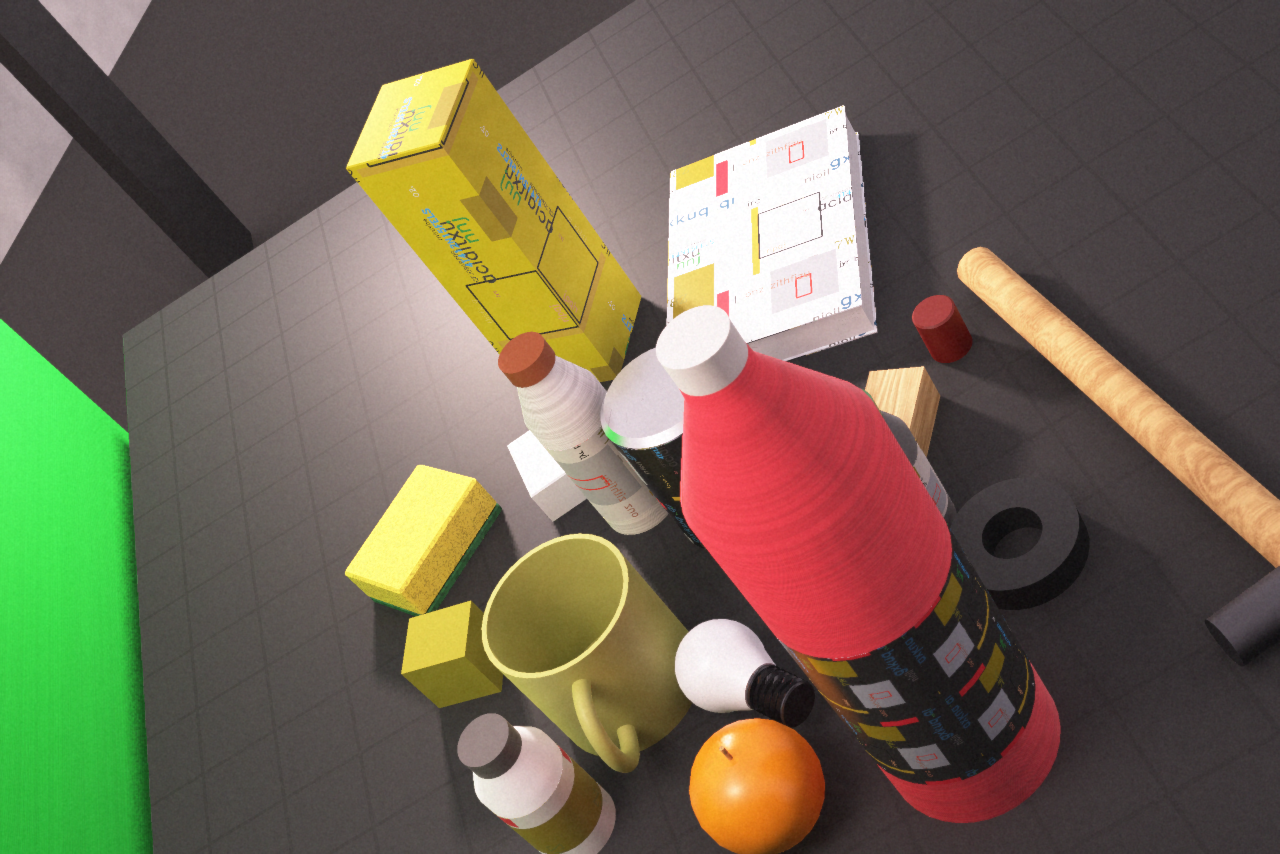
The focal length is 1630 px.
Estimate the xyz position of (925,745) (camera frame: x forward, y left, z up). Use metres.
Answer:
(0.720, -0.126, -0.141)

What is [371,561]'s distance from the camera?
40.99 inches

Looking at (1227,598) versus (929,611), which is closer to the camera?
(929,611)

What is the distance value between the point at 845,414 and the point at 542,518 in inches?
17.66

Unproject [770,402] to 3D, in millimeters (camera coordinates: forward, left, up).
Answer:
(603, -48, 9)

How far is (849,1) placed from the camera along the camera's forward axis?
4.049ft

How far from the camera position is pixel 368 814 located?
95.7 centimetres

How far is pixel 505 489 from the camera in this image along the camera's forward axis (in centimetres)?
107.7

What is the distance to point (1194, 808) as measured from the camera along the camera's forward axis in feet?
2.380

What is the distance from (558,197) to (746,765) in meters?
0.427

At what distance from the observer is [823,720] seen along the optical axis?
2.779ft

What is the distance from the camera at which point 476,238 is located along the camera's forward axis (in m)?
1.006

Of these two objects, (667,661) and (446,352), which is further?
(446,352)

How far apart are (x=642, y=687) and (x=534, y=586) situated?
0.090 m

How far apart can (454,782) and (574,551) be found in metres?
0.159

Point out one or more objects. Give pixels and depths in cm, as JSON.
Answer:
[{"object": "book", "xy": [777, 238], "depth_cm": 106.1}]

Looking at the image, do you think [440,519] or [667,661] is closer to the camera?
[667,661]

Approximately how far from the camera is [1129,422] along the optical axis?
846 mm
